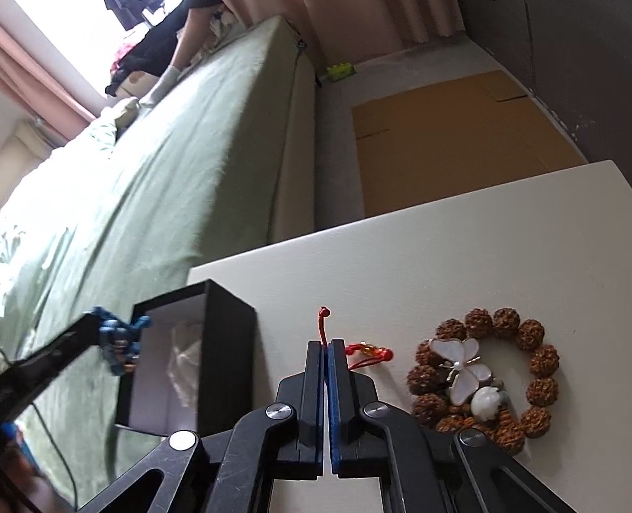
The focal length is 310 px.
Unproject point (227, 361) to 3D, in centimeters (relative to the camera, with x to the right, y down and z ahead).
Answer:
(-6.2, 7.3, 20.2)

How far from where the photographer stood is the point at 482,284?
18.1cm

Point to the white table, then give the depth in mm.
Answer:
(492,246), 189 mm

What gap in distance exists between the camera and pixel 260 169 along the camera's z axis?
56.9 cm

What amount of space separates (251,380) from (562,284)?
23.2cm

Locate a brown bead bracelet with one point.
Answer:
(536, 358)

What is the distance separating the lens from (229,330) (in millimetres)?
216

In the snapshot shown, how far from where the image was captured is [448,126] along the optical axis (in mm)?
876

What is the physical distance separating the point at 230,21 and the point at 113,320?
5.158 ft

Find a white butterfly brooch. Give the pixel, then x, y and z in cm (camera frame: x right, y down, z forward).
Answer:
[459,365], at (7.6, 5.7, 14.5)

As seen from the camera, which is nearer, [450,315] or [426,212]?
[450,315]

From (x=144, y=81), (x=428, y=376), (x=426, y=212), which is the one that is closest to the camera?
(x=428, y=376)

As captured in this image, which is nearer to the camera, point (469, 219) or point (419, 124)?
point (469, 219)

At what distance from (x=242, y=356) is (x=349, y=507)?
13.3 centimetres

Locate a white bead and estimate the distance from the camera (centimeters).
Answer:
(487, 400), 12.8 centimeters

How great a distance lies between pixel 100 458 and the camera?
9.83 inches

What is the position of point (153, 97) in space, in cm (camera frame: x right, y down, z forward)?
(-73.0, -72.3, 111.9)

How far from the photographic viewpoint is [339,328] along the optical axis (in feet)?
0.702

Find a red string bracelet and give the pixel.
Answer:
(366,352)

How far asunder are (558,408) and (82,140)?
173.0cm

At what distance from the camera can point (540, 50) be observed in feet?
1.927

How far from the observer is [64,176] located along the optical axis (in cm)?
94.7
